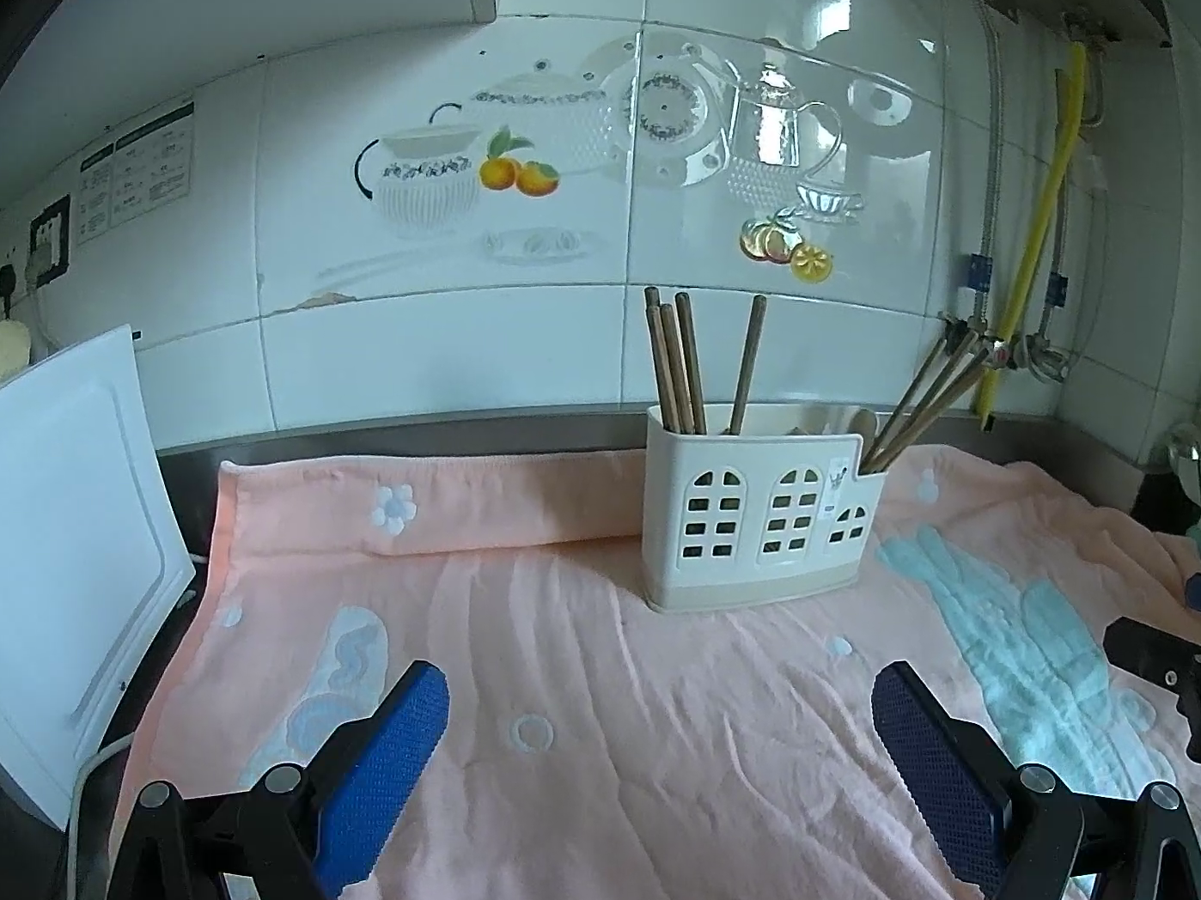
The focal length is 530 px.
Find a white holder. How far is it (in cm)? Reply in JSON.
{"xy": [762, 514], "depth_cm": 37.4}
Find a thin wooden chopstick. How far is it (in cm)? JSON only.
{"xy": [699, 421], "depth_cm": 32.5}
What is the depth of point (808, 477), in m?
0.367
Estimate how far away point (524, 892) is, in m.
0.200
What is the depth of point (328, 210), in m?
0.317
